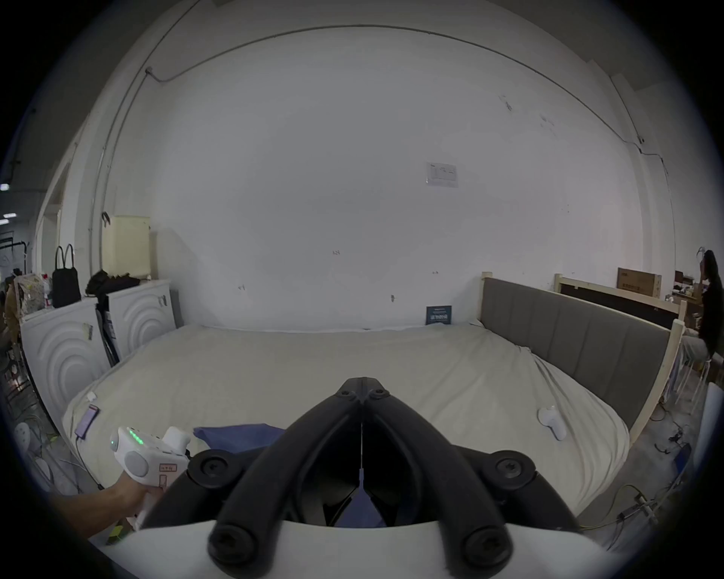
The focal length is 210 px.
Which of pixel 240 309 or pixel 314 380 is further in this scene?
pixel 240 309

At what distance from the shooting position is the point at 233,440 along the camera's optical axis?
0.395 meters

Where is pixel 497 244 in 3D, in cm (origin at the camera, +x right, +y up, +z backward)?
(94.2, 31.9, -128.4)

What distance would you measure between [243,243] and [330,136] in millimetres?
891

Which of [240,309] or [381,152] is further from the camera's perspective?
[240,309]

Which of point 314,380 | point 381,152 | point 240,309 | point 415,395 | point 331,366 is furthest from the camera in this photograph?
point 240,309

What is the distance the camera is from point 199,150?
3.613 feet

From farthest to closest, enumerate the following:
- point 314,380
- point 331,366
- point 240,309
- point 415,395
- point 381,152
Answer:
point 240,309 → point 381,152 → point 331,366 → point 314,380 → point 415,395

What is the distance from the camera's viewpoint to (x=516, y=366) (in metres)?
0.666

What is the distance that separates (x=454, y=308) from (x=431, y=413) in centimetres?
93.6

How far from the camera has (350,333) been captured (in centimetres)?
118.0

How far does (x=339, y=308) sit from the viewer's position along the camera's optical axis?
4.297ft

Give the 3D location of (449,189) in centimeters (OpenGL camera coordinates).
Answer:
(56.5, 65.4, -122.0)

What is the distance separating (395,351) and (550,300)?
72.2cm

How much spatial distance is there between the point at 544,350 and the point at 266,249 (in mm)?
1563

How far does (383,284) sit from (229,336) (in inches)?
38.31

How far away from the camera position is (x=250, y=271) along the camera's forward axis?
4.133 feet

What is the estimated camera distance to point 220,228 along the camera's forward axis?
3.972 feet

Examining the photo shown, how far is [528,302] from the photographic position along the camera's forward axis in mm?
790

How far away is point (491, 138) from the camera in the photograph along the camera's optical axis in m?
1.156

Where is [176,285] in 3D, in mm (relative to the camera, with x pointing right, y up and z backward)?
(-1448, 36, -1262)

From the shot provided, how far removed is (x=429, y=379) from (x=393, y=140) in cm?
136.5

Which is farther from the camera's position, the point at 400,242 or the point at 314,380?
the point at 400,242
